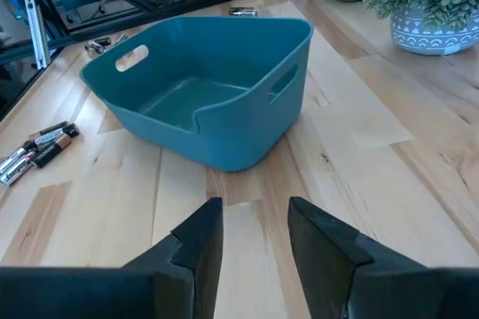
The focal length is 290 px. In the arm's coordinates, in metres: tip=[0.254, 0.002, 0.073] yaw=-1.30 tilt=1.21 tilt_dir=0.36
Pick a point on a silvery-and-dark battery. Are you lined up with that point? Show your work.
Silvery-and-dark battery: pixel (28, 146)
Going straight down, the gripper lands at: (278, 304)
Offset right in the image ≈ -0.271 m
Offset up in the image ≈ 0.195 m
Image right, in the arm's axes = (cos(yaw), sin(yaw)) = (cos(-1.30), sin(-1.30)) = (0.267, -0.964)
Image up, in the arm's axes = (-sin(yaw), cos(yaw)) = (0.964, 0.267)
Move = offset right * image right + offset up * image up = -0.271 * (0.267, -0.964) + 0.195 * (0.964, 0.267) = (0.116, 0.313) m
Target = tip + move = (0.254, 0.002) + (0.116, 0.313) = (0.370, 0.315) m
Length of the move = sqrt(0.116^2 + 0.313^2) = 0.334 m
Lined up (within 0.02 m)? 0.334 >= 0.02, so no
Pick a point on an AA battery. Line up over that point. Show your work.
AA battery: pixel (61, 142)
Going straight down, the gripper lands at: (278, 304)
Offset right in the image ≈ -0.228 m
Offset up in the image ≈ 0.196 m
Image right, in the arm's axes = (cos(yaw), sin(yaw)) = (cos(-1.30), sin(-1.30)) = (0.267, -0.964)
Image up, in the arm's axes = (-sin(yaw), cos(yaw)) = (0.964, 0.267)
Move = offset right * image right + offset up * image up = -0.228 * (0.267, -0.964) + 0.196 * (0.964, 0.267) = (0.128, 0.272) m
Target = tip + move = (0.254, 0.002) + (0.128, 0.272) = (0.382, 0.274) m
Length of the move = sqrt(0.128^2 + 0.272^2) = 0.301 m
Already lined up (within 0.02 m)? 0.301 >= 0.02, so no
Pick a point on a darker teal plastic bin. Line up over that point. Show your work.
Darker teal plastic bin: pixel (208, 97)
Going straight down, the gripper lands at: (278, 304)
Offset right in the image ≈ -0.054 m
Offset up in the image ≈ 0.243 m
Image right, in the arm's axes = (cos(yaw), sin(yaw)) = (cos(-1.30), sin(-1.30)) = (0.267, -0.964)
Image up, in the arm's axes = (-sin(yaw), cos(yaw)) = (0.964, 0.267)
Move = offset right * image right + offset up * image up = -0.054 * (0.267, -0.964) + 0.243 * (0.964, 0.267) = (0.220, 0.117) m
Target = tip + move = (0.254, 0.002) + (0.220, 0.117) = (0.474, 0.119) m
Length of the move = sqrt(0.220^2 + 0.117^2) = 0.249 m
Already lined up (within 0.02 m)? 0.249 >= 0.02, so no
